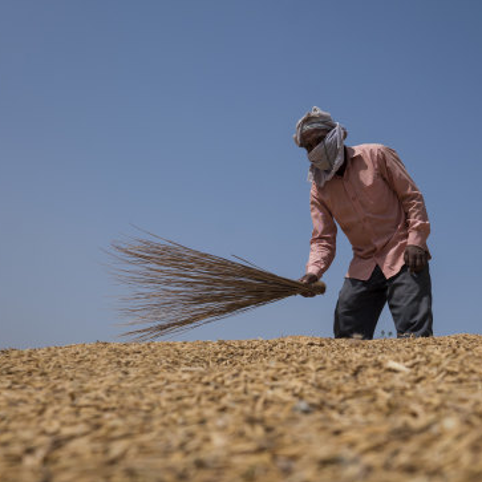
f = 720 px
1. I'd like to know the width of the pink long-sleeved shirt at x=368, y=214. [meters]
0.582 m
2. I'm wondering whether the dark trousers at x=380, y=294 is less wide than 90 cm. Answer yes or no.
yes
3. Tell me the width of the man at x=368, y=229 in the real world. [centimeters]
56.2 cm
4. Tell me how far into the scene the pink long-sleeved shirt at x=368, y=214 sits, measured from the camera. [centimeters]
330.2 cm
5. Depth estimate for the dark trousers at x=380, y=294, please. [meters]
3.415 m
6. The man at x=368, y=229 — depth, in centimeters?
331.9 cm
